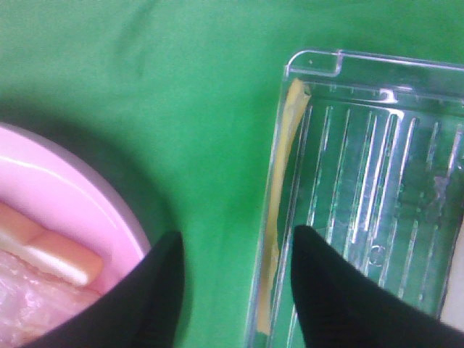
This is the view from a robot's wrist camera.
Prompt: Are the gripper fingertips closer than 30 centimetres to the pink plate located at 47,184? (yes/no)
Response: Yes.

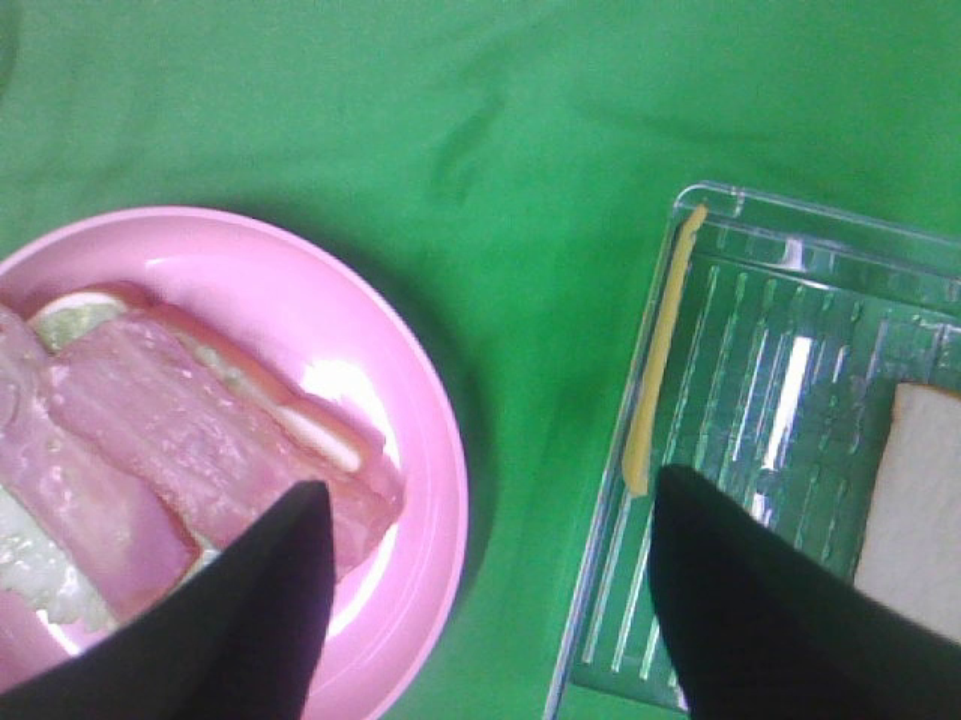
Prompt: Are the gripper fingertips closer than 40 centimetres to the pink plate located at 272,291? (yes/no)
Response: Yes.

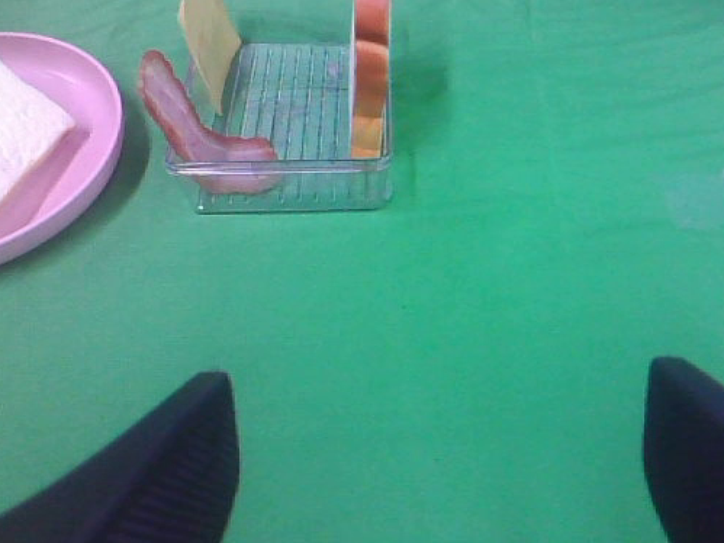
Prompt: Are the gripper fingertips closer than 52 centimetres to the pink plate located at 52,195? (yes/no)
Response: Yes.

